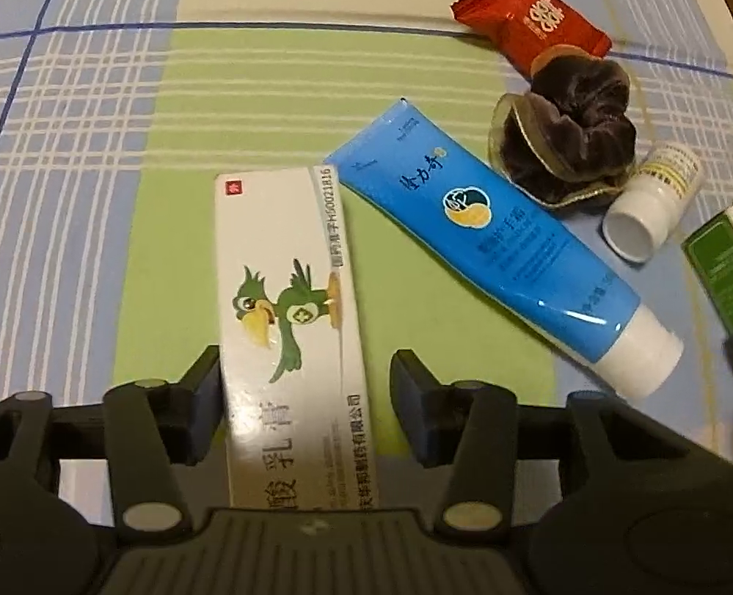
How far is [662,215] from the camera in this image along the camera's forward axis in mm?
176

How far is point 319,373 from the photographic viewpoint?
0.14m

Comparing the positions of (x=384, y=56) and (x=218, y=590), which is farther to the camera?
(x=384, y=56)

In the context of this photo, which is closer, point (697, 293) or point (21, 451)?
point (21, 451)

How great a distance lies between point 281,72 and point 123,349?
12.4 cm

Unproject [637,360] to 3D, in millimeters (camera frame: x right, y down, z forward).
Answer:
(86, 22, 157)

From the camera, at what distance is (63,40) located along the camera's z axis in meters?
0.20

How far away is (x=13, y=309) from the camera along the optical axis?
0.548 ft

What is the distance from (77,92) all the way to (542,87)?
0.626ft

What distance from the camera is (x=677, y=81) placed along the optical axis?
229mm

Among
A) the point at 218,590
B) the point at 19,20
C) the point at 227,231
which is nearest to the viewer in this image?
the point at 218,590

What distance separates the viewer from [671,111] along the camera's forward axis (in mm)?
223

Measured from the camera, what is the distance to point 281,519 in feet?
0.21

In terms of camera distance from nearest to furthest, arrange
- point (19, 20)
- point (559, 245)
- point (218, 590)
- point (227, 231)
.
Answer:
1. point (218, 590)
2. point (227, 231)
3. point (559, 245)
4. point (19, 20)

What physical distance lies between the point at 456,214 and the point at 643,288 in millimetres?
81

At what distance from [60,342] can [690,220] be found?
253mm

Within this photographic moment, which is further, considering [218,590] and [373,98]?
[373,98]

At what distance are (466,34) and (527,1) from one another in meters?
0.03

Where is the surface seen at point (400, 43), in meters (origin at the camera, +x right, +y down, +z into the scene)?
(0.016, -0.108, 0.216)

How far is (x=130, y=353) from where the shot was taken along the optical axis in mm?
169

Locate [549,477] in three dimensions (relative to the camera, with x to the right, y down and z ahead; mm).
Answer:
(60, 60, 167)

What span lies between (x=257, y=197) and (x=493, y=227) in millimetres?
81

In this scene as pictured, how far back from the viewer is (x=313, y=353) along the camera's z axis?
14.7cm
